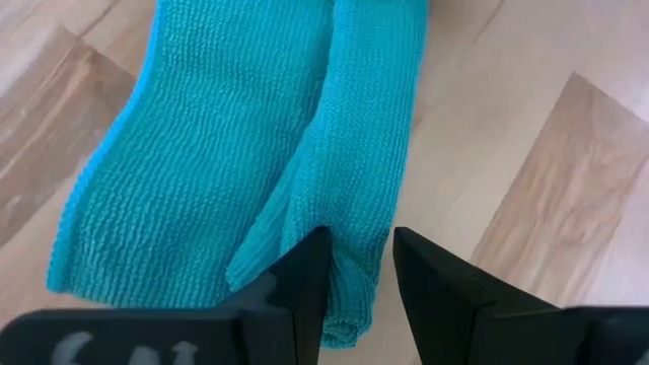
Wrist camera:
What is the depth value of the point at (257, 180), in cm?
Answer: 10.9
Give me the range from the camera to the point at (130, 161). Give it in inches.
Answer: 3.9
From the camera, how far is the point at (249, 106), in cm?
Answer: 11.2
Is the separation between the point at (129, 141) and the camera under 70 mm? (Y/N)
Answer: N.
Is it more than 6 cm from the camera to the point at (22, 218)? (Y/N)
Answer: Y.
